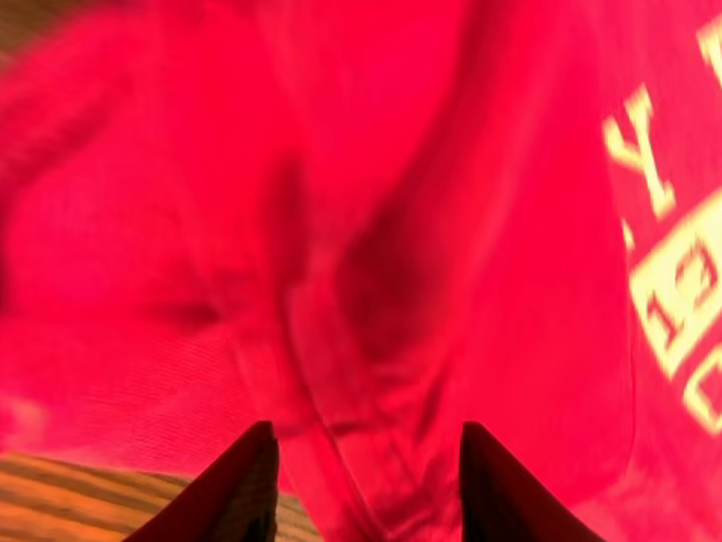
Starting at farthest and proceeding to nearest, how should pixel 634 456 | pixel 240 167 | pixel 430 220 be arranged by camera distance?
pixel 634 456
pixel 430 220
pixel 240 167

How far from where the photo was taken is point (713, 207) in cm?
17.3

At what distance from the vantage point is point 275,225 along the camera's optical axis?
4.60 inches

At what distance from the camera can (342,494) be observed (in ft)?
0.508

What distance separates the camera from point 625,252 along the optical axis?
0.164m

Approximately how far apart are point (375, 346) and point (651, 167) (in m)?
0.106

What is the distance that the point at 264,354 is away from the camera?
0.128 m

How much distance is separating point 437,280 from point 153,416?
0.082 m

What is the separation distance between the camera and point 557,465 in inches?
7.55

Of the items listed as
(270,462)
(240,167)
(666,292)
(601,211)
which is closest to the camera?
(270,462)

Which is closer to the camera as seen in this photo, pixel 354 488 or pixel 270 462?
pixel 270 462

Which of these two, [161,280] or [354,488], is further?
[354,488]

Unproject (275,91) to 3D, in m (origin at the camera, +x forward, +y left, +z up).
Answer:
(0.106, 0.018, 0.039)

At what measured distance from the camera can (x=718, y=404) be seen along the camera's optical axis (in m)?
0.223

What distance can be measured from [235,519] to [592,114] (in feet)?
0.444

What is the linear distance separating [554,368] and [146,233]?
138 mm

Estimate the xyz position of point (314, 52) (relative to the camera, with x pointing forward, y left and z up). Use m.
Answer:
(0.107, 0.010, 0.047)

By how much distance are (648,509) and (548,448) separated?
0.096 meters

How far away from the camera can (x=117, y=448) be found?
0.400 feet

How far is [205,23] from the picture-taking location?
3.83 inches

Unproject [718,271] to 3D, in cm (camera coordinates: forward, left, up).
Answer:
(18.7, -13.9, 0.0)

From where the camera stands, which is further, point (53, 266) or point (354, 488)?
point (354, 488)

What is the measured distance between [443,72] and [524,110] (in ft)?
0.088
